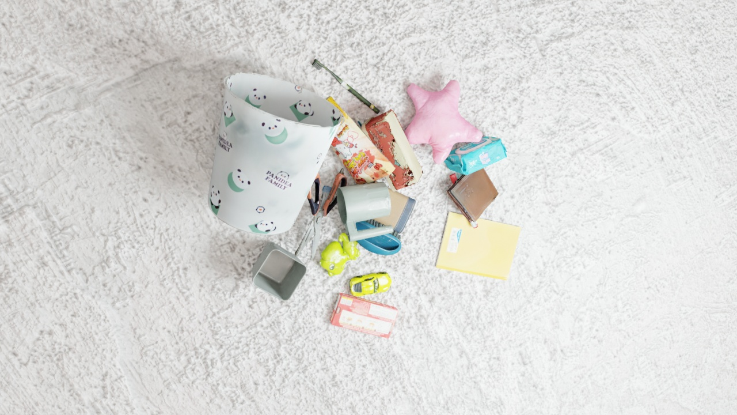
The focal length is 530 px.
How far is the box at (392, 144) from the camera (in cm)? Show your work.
Edges: (376, 116), (410, 185)
True size ≈ 17.2 cm
Apparent size = √((410 − 376)² + (185 − 116)²) = 77 px
Depth = focal length × true size ÷ apparent size = 530 × 17.2 ÷ 77 = 118.4 cm
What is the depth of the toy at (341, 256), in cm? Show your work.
Edges: (324, 269), (355, 241)
True size ≈ 9.7 cm
Apparent size = √((355 − 324)² + (269 − 241)²) = 42 px
Depth = focal length × true size ÷ apparent size = 530 × 9.7 ÷ 42 = 122.4 cm
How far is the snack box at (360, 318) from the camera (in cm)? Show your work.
Edges: (334, 308), (394, 324)
True size ≈ 15.0 cm
Apparent size = √((394 − 334)² + (324 − 308)²) = 62 px
Depth = focal length × true size ÷ apparent size = 530 × 15.0 ÷ 62 = 128.2 cm
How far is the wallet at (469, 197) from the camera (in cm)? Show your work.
Edges: (482, 169), (473, 227)
True size ≈ 14.1 cm
Apparent size = √((482 − 473)² + (227 − 169)²) = 59 px
Depth = focal length × true size ÷ apparent size = 530 × 14.1 ÷ 59 = 126.7 cm
